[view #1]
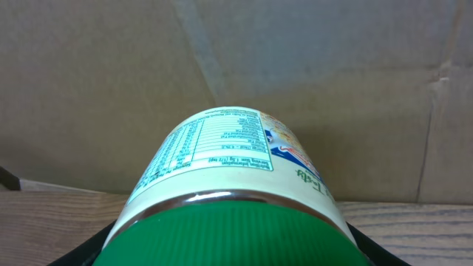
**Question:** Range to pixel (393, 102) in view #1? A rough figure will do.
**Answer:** 0.15 m

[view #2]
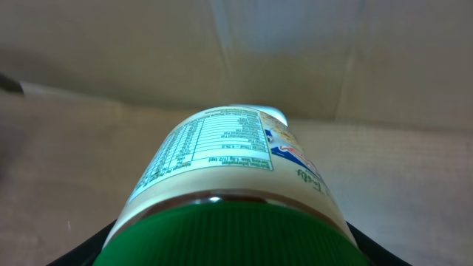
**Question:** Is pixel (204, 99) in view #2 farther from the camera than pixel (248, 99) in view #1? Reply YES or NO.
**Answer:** YES

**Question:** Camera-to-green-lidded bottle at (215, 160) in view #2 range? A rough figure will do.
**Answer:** 0.07 m

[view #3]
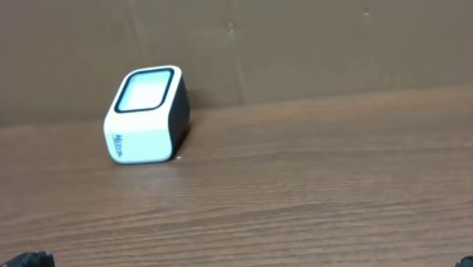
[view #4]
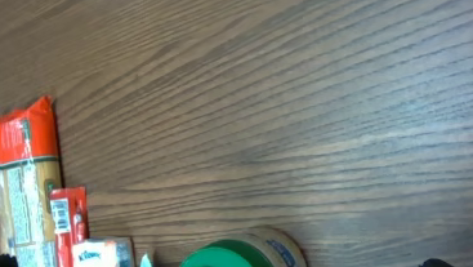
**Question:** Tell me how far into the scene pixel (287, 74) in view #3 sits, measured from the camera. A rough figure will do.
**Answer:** 0.62 m

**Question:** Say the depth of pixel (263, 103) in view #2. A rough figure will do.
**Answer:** 0.37 m

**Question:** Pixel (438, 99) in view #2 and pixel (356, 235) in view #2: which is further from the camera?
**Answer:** pixel (438, 99) in view #2

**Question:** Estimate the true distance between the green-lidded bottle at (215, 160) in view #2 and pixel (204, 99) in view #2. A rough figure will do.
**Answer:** 0.33 m

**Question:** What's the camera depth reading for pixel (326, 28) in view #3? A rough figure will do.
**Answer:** 0.58 m

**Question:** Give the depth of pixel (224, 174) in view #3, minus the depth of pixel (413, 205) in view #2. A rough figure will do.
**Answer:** 0.21 m

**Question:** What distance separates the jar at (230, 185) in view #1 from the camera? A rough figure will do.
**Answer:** 0.06 m

